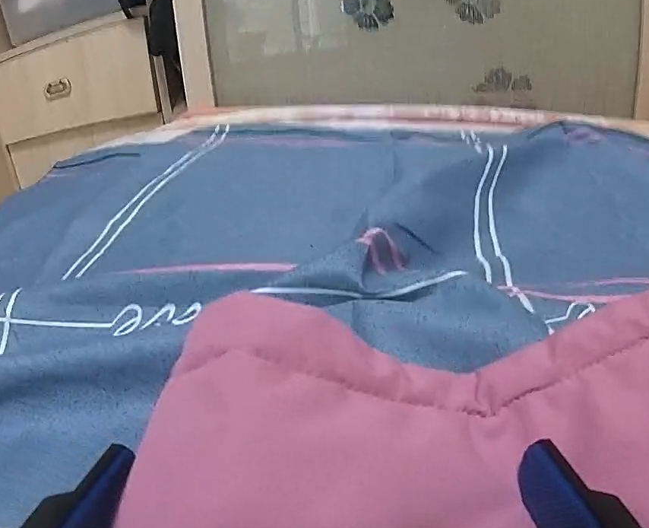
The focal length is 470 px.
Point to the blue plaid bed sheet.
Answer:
(61,286)

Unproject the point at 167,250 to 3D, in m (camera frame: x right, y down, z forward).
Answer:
(-0.086, -0.009, 0.247)

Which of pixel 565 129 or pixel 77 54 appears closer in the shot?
pixel 565 129

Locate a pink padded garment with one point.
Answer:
(403, 478)

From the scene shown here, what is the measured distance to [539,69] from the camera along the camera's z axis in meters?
0.661

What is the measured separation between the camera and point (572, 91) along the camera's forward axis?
66.9 centimetres

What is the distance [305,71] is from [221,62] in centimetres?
14.0

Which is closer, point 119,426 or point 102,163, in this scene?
point 119,426

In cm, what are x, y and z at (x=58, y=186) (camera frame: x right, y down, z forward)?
(-28.1, -8.9, 43.5)

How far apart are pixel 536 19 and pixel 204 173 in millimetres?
595

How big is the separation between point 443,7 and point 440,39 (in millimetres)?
54

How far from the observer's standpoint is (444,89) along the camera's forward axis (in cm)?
70.0

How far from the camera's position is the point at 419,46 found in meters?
0.672

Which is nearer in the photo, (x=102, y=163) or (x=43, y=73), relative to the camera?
(x=102, y=163)

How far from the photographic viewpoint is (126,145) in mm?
542

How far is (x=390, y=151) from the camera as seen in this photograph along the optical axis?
382 mm

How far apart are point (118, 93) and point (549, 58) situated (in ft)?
2.513

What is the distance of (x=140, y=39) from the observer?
742mm

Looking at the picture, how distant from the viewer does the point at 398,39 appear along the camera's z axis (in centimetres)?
67.1
